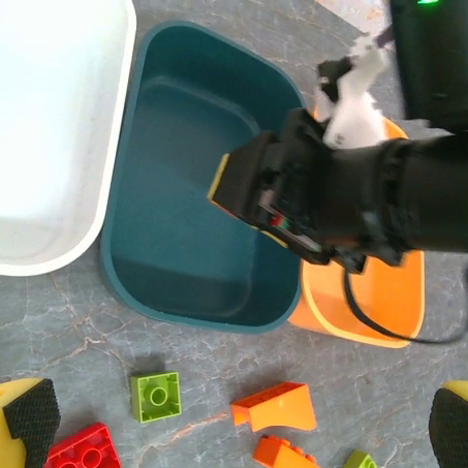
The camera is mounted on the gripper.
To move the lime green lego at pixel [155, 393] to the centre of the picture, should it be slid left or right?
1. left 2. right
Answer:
2
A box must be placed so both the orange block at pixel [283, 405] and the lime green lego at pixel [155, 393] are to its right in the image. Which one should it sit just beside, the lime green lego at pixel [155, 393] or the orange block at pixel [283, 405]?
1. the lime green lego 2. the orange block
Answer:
1
